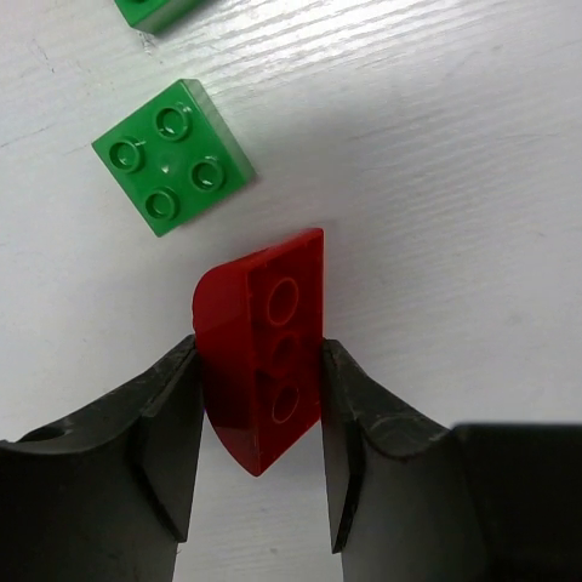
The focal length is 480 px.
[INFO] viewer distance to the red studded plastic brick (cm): 11.2
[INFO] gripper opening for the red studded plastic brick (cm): 3.4
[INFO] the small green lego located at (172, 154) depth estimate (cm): 12.8
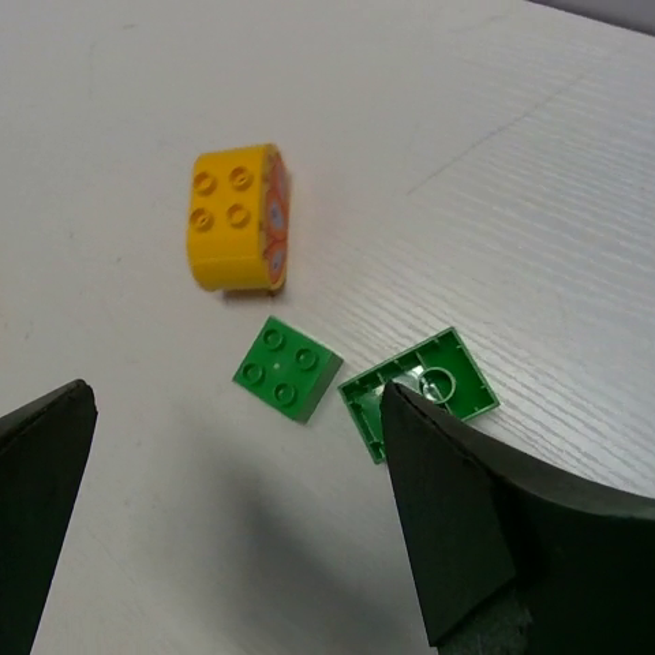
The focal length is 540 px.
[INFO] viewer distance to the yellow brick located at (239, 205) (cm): 20.9
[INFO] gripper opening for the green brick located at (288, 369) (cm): 3.4
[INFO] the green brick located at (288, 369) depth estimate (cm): 21.2
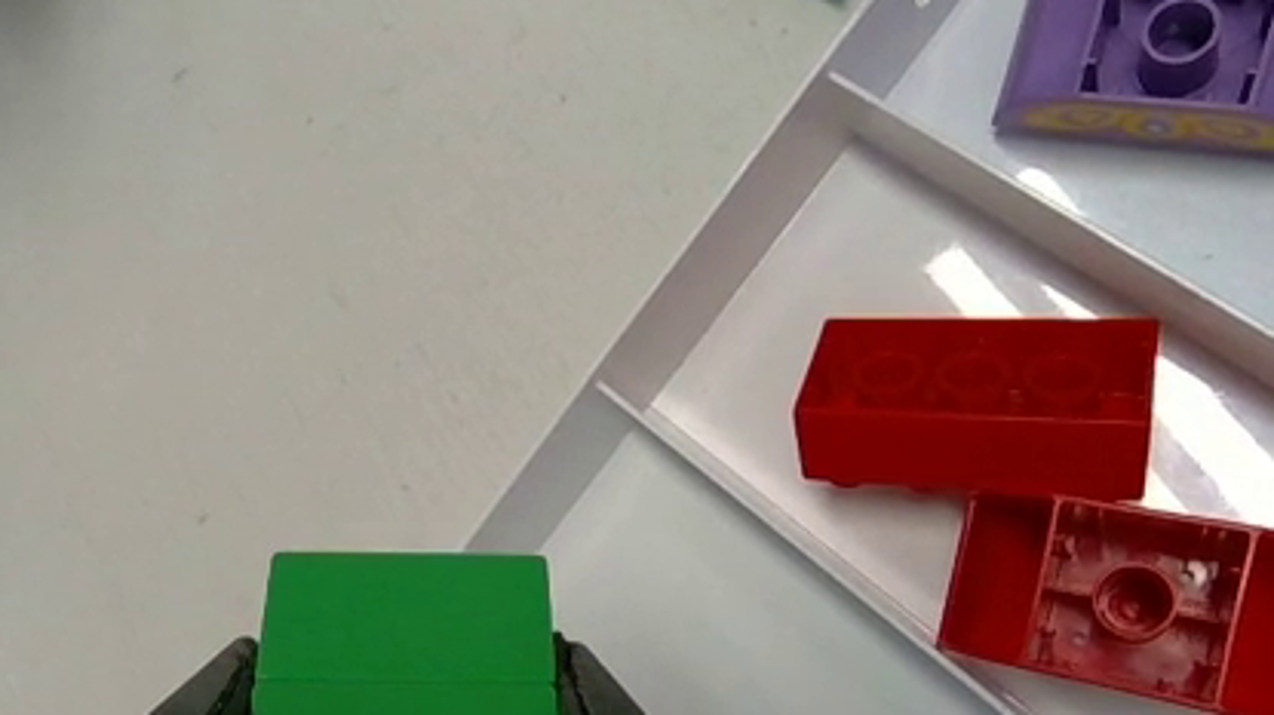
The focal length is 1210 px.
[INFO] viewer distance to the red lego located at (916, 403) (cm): 23.7
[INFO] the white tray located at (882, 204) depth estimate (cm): 27.1
